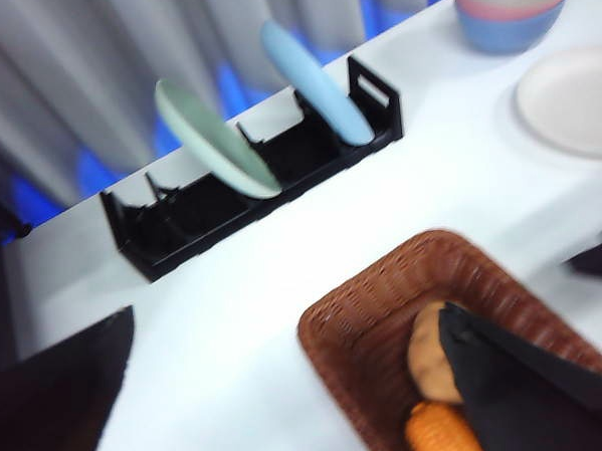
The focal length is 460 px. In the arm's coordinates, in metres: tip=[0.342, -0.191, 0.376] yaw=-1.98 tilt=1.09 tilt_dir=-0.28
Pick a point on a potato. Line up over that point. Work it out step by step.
Potato: at (429, 353)
Spot straight below the gripper: below the image
Error right in the image ≈ 0.055 m
Error up in the image ≈ 0.110 m
Image right, in the arm's axes = (cos(yaw), sin(yaw)) = (cos(-1.98), sin(-1.98)) = (-0.398, -0.917)
Image up, in the arm's axes = (-sin(yaw), cos(yaw)) = (0.917, -0.398)
Move = error right × image right + error up × image up = 0.055 × (-0.398, -0.917) + 0.110 × (0.917, -0.398) = (0.079, -0.094) m
Target = tip + move = (0.342, -0.191) + (0.079, -0.094) = (0.421, -0.285) m
Length of the move = √(0.079² + (-0.094)²) = 0.123 m
Lined up before the move (within 0.02 m)? 0.123 ≥ 0.02, so no
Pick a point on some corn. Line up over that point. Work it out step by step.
Corn: at (446, 437)
Spot straight below the gripper: below the image
Error right in the image ≈ 0.054 m
Error up in the image ≈ 0.044 m
Image right, in the arm's axes = (cos(yaw), sin(yaw)) = (cos(-1.98), sin(-1.98)) = (-0.398, -0.917)
Image up, in the arm's axes = (-sin(yaw), cos(yaw)) = (0.917, -0.398)
Move = error right × image right + error up × image up = 0.054 × (-0.398, -0.917) + 0.044 × (0.917, -0.398) = (0.019, -0.067) m
Target = tip + move = (0.342, -0.191) + (0.019, -0.067) = (0.361, -0.258) m
Length of the move = √(0.019² + (-0.067)²) = 0.070 m
Lined up before the move (within 0.02 m)? 0.070 ≥ 0.02, so no
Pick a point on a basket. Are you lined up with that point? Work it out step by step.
Basket: at (351, 326)
Spot straight below the gripper: below the image
Error right in the image ≈ -0.014 m
Error up in the image ≈ 0.166 m
Image right, in the arm's axes = (cos(yaw), sin(yaw)) = (cos(-1.98), sin(-1.98)) = (-0.398, -0.917)
Image up, in the arm's axes = (-sin(yaw), cos(yaw)) = (0.917, -0.398)
Move = error right × image right + error up × image up = -0.014 × (-0.398, -0.917) + 0.166 × (0.917, -0.398) = (0.158, -0.053) m
Target = tip + move = (0.342, -0.191) + (0.158, -0.053) = (0.500, -0.244) m
Length of the move = √(0.158² + (-0.053)²) = 0.167 m
Lined up (within 0.02 m)? 0.167 ≥ 0.02, so no
